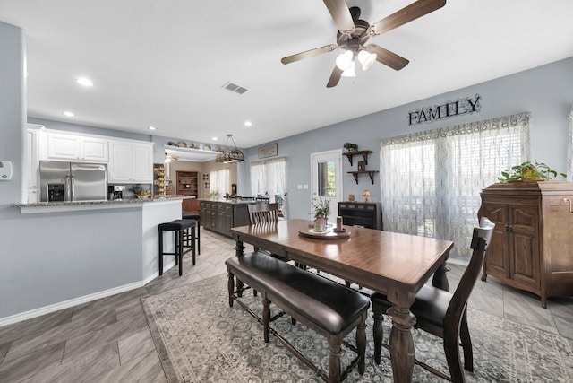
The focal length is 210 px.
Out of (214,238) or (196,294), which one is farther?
(214,238)

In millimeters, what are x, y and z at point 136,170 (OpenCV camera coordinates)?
(-3612, -496, 5129)

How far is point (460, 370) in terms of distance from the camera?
3.77 feet

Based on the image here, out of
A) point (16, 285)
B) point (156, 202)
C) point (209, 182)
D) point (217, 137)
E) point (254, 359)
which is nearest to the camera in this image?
point (254, 359)

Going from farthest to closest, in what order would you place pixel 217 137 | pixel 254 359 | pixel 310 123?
pixel 217 137, pixel 310 123, pixel 254 359

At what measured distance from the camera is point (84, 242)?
2314mm

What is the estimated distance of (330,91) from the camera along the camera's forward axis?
3.30 m

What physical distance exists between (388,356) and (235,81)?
3371 mm

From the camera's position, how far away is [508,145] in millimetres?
2873

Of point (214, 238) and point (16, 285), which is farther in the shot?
point (214, 238)

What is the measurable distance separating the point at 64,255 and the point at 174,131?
3.82 metres

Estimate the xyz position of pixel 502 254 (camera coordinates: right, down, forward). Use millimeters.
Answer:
(2544, 738, 2506)

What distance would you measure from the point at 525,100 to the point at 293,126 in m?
3.84

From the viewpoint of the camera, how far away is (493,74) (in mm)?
2867

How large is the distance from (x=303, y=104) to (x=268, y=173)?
3.24 metres

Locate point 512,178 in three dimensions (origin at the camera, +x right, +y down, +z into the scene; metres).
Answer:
(2.64, -0.16, 2.48)

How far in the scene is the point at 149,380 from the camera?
138 centimetres

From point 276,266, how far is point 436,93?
3.69m

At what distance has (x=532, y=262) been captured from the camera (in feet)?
7.34

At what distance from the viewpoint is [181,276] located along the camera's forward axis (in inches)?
117

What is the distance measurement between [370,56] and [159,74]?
8.39 ft

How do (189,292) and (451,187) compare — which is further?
(451,187)

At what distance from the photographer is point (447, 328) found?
1145mm
